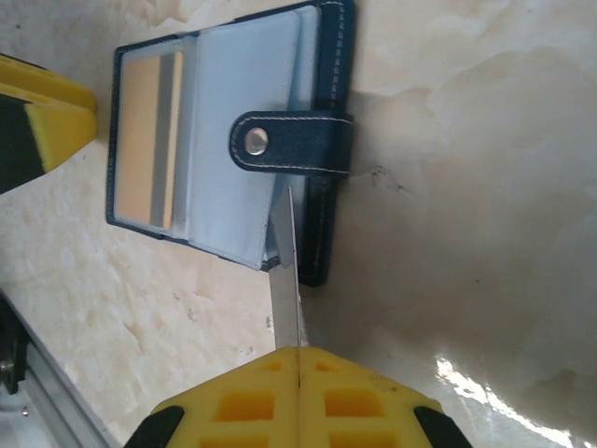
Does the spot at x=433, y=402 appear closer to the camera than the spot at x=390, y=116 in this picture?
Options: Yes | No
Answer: Yes
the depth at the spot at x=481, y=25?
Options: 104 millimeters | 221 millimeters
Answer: 104 millimeters
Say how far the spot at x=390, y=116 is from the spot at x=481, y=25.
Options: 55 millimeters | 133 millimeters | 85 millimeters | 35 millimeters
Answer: 35 millimeters
